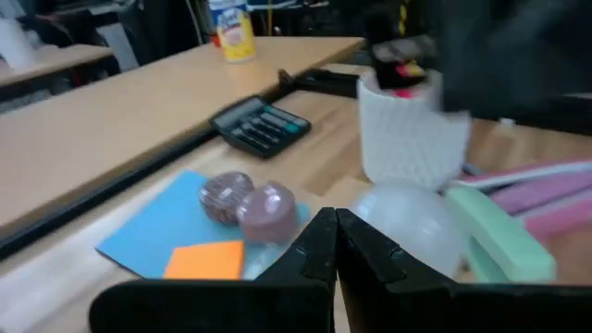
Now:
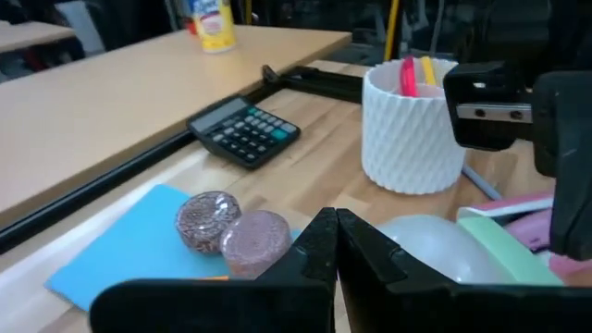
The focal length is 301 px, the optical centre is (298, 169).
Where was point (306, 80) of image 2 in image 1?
[319, 81]
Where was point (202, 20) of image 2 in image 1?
[224, 33]
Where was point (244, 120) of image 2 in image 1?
[260, 117]
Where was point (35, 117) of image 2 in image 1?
[81, 123]
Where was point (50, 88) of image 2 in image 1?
[92, 98]
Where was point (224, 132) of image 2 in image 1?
[242, 127]
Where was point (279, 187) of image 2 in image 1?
[290, 172]
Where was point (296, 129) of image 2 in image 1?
[307, 123]
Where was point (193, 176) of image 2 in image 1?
[216, 164]
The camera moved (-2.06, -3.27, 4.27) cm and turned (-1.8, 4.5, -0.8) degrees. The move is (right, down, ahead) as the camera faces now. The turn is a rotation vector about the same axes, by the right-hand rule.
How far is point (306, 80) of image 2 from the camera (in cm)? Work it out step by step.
In image 1: (319, 81)
Lens distortion: small
With the camera's turn undone = (319, 81) rotated by (1.8, -4.5, 0.8) degrees = (297, 71)
Parallax in x = 297 - 306 = -9 px, too small to triangulate
Estimated depth: about 61.1 cm
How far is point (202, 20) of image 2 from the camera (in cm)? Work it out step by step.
In image 1: (224, 33)
Lens distortion: small
With the camera's turn undone = (224, 33) rotated by (1.8, -4.5, 0.8) degrees = (199, 17)
Parallax in x = 199 - 202 = -3 px, too small to triangulate
Estimated depth: about 85.7 cm
